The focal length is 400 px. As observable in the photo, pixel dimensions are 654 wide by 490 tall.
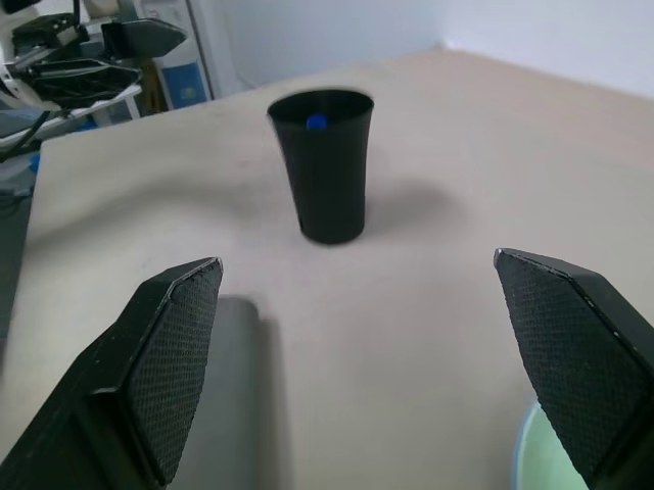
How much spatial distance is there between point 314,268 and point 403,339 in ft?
0.322

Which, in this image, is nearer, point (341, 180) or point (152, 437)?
point (152, 437)

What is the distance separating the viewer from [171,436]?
69 millimetres

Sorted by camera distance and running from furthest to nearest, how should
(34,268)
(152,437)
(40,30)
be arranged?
(34,268), (40,30), (152,437)

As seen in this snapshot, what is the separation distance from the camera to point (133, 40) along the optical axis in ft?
0.984

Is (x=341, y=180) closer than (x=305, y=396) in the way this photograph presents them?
No

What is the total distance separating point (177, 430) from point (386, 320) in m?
0.220

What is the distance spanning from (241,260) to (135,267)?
98 mm

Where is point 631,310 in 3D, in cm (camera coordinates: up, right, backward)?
(-1.1, 5.1, -6.6)

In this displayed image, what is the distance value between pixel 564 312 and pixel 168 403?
2.84 inches

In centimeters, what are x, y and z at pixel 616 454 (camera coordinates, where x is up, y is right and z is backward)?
(-3.2, 4.5, -6.1)

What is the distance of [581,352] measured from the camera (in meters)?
0.069

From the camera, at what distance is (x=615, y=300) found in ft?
0.224

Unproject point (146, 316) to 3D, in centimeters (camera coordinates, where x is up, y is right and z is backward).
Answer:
(-1.2, -2.9, -6.7)

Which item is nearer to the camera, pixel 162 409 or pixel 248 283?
pixel 162 409

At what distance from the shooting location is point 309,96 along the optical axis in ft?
1.091

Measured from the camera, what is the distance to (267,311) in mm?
297

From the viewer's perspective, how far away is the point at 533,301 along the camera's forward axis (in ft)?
0.277

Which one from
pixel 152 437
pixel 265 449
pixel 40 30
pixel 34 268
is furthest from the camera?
pixel 34 268

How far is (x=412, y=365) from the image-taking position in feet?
0.811

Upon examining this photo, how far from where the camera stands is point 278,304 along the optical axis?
0.302 meters

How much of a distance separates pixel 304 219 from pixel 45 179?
0.413m

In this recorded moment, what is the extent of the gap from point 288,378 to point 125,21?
279mm
